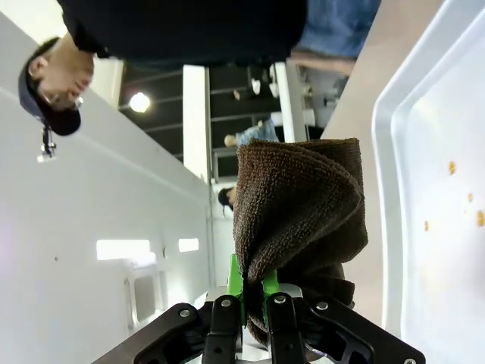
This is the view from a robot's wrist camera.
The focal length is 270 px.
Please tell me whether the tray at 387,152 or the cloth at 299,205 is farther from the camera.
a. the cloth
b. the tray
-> b. the tray
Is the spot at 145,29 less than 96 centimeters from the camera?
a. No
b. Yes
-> b. Yes
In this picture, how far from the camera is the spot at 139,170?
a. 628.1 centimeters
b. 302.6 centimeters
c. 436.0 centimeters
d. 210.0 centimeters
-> b. 302.6 centimeters
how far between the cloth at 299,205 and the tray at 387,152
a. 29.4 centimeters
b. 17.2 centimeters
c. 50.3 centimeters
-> a. 29.4 centimeters
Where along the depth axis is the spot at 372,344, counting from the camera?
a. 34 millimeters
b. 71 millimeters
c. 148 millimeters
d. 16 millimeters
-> b. 71 millimeters
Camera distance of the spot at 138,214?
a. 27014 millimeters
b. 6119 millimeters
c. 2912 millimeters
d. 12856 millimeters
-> c. 2912 millimeters
